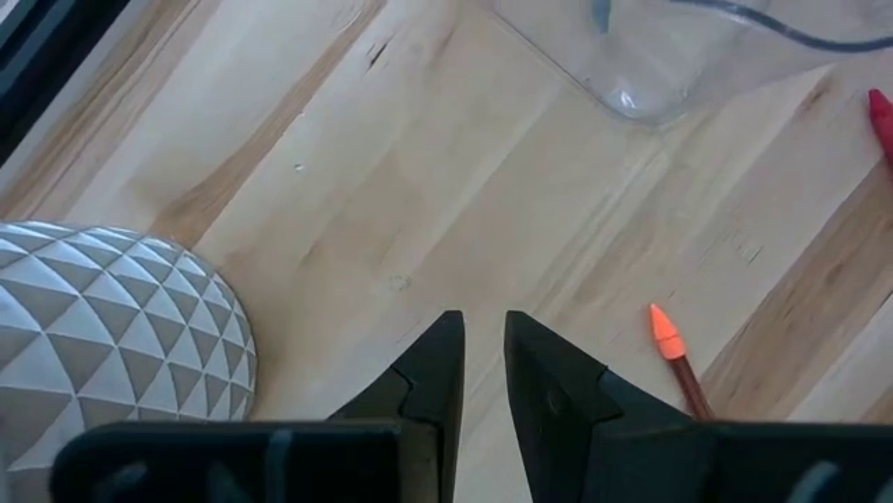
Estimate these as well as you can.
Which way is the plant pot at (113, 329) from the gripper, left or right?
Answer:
Easy: left.
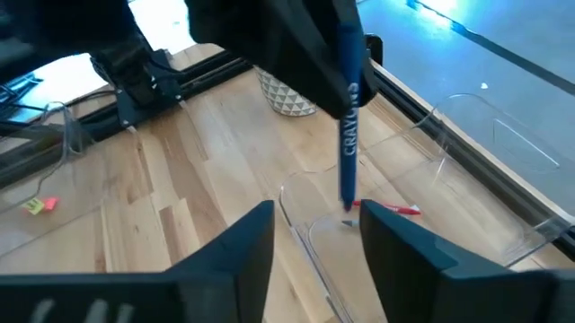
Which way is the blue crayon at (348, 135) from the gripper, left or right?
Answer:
Easy: right.
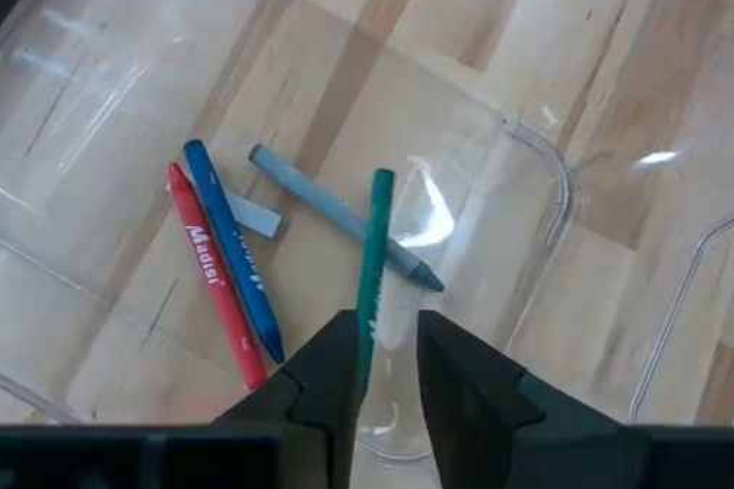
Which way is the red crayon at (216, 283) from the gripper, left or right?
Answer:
Easy: left.
